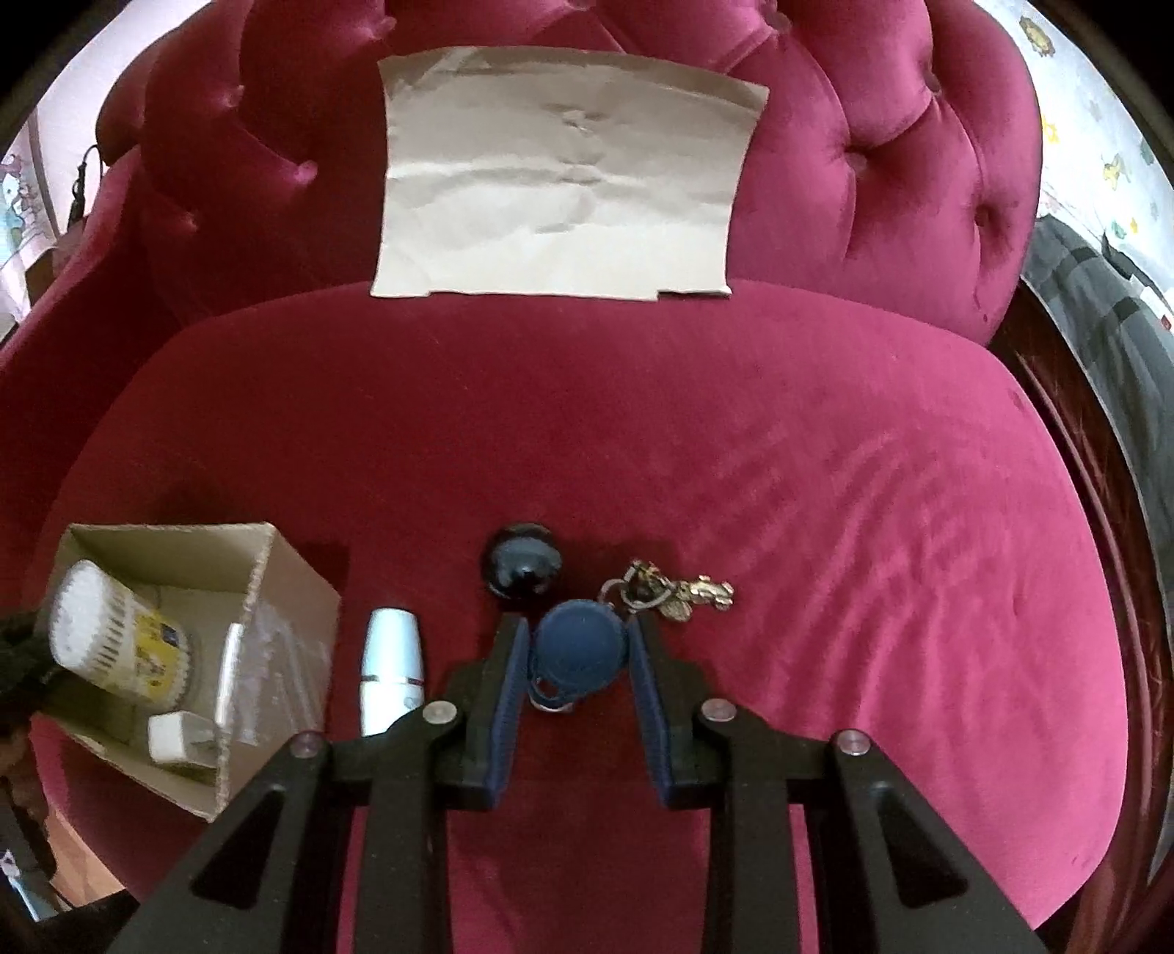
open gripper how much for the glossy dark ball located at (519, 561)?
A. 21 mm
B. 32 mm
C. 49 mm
B
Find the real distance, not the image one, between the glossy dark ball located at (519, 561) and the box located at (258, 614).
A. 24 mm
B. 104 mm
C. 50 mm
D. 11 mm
B
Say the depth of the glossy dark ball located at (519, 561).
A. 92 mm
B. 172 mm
B
